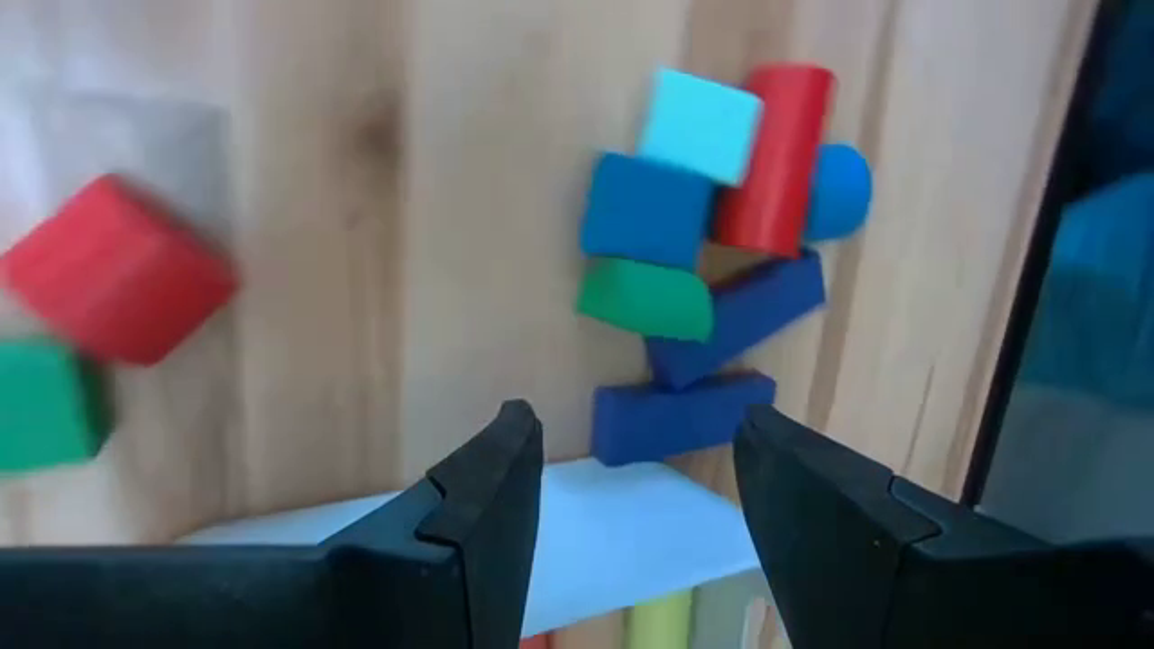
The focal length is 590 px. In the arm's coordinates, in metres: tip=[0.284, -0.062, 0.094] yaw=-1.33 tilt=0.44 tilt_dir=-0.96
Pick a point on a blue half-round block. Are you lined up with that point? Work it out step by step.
Blue half-round block: pixel (839, 191)
Going straight down, the gripper lands at: (503, 340)
Error right in the image ≈ 0.119 m
Error up in the image ≈ 0.048 m
Image right, in the arm's axes = (cos(yaw), sin(yaw)) = (cos(-1.33), sin(-1.33)) = (0.238, -0.971)
Image up, in the arm's axes = (-sin(yaw), cos(yaw)) = (0.971, 0.238)
Move = error right × image right + error up × image up = 0.119 × (0.238, -0.971) + 0.048 × (0.971, 0.238) = (0.075, -0.104) m
Target = tip + move = (0.284, -0.062) + (0.075, -0.104) = (0.359, -0.166) m
Length of the move = √(0.075² + (-0.104)²) = 0.128 m
Lined up (within 0.02 m)? 0.128 ≥ 0.02, so no
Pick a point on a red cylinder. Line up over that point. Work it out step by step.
Red cylinder: pixel (760, 224)
Going straight down, the gripper lands at: (503, 340)
Error right in the image ≈ 0.078 m
Error up in the image ≈ 0.037 m
Image right, in the arm's axes = (cos(yaw), sin(yaw)) = (cos(-1.33), sin(-1.33)) = (0.238, -0.971)
Image up, in the arm's axes = (-sin(yaw), cos(yaw)) = (0.971, 0.238)
Move = error right × image right + error up × image up = 0.078 × (0.238, -0.971) + 0.037 × (0.971, 0.238) = (0.054, -0.067) m
Target = tip + move = (0.284, -0.062) + (0.054, -0.067) = (0.338, -0.129) m
Length of the move = √(0.054² + (-0.067)²) = 0.086 m
Already lined up (within 0.02 m)? 0.086 ≥ 0.02, so no
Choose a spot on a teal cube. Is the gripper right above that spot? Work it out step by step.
Teal cube: pixel (698, 134)
Going straight down, the gripper lands at: (503, 340)
Error right in the image ≈ 0.057 m
Error up in the image ≈ 0.064 m
Image right, in the arm's axes = (cos(yaw), sin(yaw)) = (cos(-1.33), sin(-1.33)) = (0.238, -0.971)
Image up, in the arm's axes = (-sin(yaw), cos(yaw)) = (0.971, 0.238)
Move = error right × image right + error up × image up = 0.057 × (0.238, -0.971) + 0.064 × (0.971, 0.238) = (0.076, -0.040) m
Target = tip + move = (0.284, -0.062) + (0.076, -0.040) = (0.360, -0.102) m
Length of the move = √(0.076² + (-0.040)²) = 0.086 m
Lined up (within 0.02 m)? 0.086 ≥ 0.02, so no
